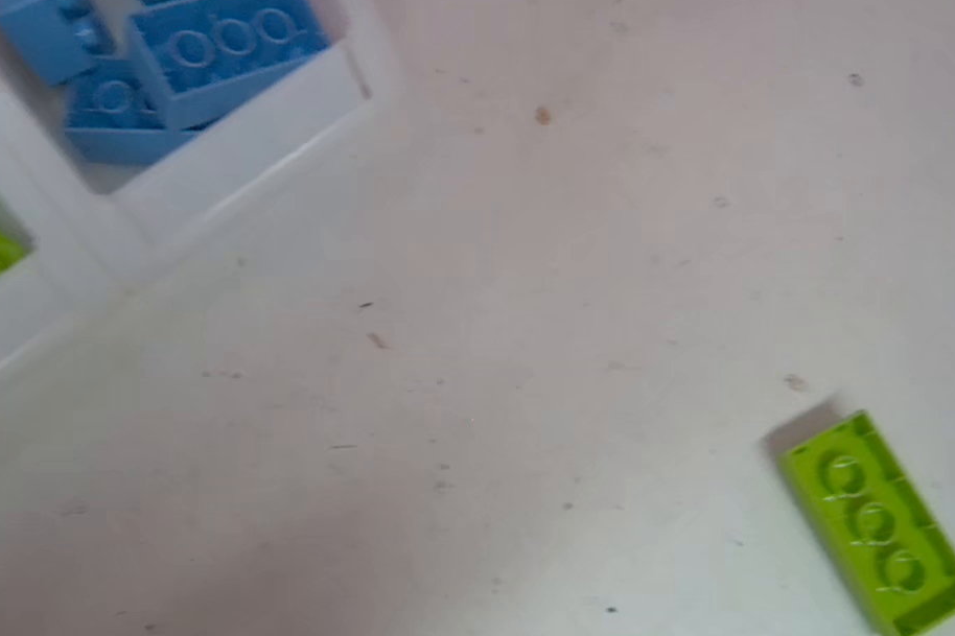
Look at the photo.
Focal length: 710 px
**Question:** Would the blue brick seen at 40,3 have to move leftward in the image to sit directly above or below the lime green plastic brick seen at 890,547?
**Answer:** No

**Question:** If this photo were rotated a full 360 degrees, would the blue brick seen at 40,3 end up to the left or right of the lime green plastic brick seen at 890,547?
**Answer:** Left

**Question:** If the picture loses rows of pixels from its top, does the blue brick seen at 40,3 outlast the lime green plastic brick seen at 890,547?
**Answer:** No

